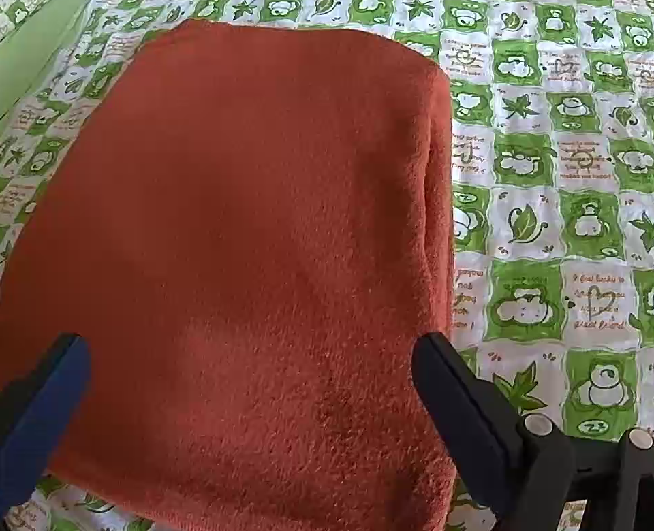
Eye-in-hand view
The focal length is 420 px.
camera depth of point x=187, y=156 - 20.8cm
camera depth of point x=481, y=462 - 8.0cm
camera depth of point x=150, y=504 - 14.0cm
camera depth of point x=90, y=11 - 38.2cm
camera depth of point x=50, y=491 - 15.8cm
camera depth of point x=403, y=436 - 13.7cm
